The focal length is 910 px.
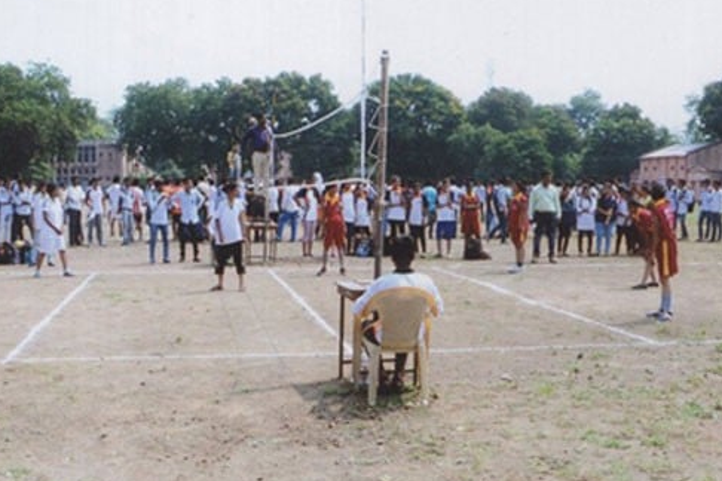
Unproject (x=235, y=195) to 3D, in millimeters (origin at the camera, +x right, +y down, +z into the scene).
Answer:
(-2256, -820, 16570)

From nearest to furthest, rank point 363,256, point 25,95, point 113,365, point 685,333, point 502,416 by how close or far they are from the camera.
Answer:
point 502,416, point 113,365, point 685,333, point 363,256, point 25,95

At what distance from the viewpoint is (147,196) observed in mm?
27514

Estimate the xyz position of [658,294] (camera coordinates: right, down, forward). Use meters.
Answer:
(5.25, 0.96, 15.90)

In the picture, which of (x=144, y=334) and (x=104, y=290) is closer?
(x=144, y=334)

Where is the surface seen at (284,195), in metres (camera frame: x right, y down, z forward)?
(-2.39, -1.43, 28.81)

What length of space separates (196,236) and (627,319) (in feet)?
40.7

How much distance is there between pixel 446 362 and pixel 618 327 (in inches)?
139

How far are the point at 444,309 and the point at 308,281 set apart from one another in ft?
16.3

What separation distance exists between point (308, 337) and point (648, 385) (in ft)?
14.9

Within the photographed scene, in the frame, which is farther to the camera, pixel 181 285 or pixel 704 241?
pixel 704 241

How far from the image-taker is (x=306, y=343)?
11369 millimetres

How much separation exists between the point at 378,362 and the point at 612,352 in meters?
3.78

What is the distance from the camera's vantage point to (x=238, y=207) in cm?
1657

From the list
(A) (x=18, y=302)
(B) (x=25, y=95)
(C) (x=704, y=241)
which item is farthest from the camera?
(B) (x=25, y=95)

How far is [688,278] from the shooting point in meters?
18.7

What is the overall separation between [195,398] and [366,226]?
1661 cm

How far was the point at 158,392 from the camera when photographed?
8785 millimetres

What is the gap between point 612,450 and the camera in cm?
679

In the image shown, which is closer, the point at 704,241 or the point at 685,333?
the point at 685,333

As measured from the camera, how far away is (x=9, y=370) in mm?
9811

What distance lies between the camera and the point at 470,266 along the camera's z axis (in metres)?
21.5

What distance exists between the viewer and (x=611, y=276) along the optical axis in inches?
756
